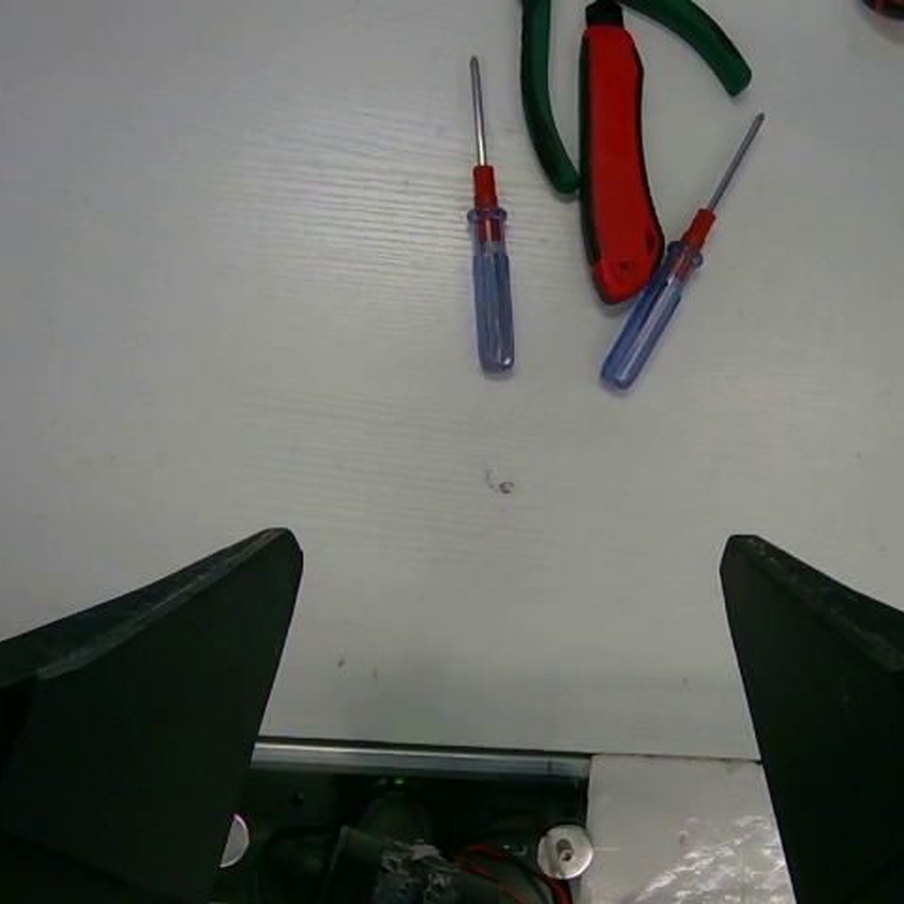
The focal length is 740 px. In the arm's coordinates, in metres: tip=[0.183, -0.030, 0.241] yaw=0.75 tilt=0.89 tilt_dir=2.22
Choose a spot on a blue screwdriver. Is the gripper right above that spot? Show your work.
Blue screwdriver: at (492, 264)
Where the gripper would land: (471, 495)
Gap right in the image ≈ 0.009 m
Gap up in the image ≈ 0.114 m
Image right, in the arm's axes = (cos(yaw), sin(yaw)) = (cos(0.75), sin(0.75)) = (0.732, 0.682)
Image up, in the arm's axes = (-sin(yaw), cos(yaw)) = (-0.682, 0.732)
Move = gap right · image right + gap up · image up = 0.009 · (0.732, 0.682) + 0.114 · (-0.682, 0.732) = (-0.071, 0.090) m
New position = tip + move = (0.183, -0.030) + (-0.071, 0.090) = (0.112, 0.060) m
Distance to move = √((-0.071)² + 0.090²) = 0.115 m
Lined up (within 0.02 m)? 0.115 ≥ 0.02, so no
